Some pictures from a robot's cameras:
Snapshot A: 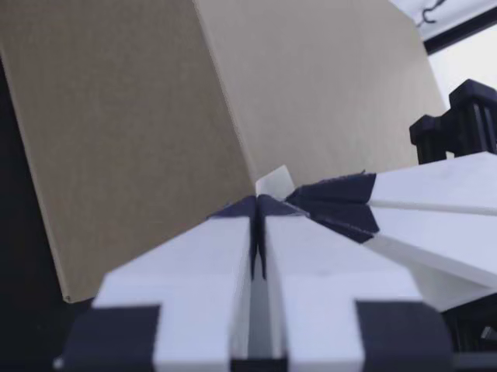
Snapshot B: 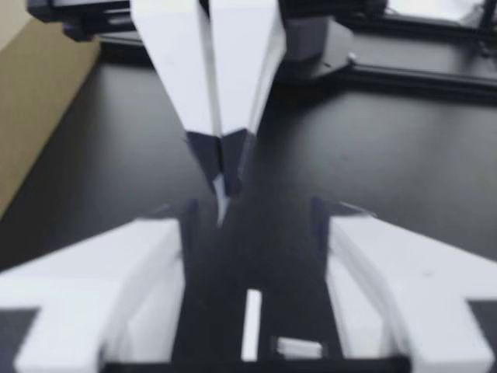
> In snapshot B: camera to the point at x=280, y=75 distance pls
58.1 cm
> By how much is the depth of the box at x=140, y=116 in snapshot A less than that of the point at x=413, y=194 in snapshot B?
29.0 cm
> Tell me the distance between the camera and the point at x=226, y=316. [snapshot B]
37.0 cm
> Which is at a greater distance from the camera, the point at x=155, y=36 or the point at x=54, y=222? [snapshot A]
the point at x=54, y=222
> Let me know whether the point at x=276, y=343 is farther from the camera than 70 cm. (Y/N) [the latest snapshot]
N
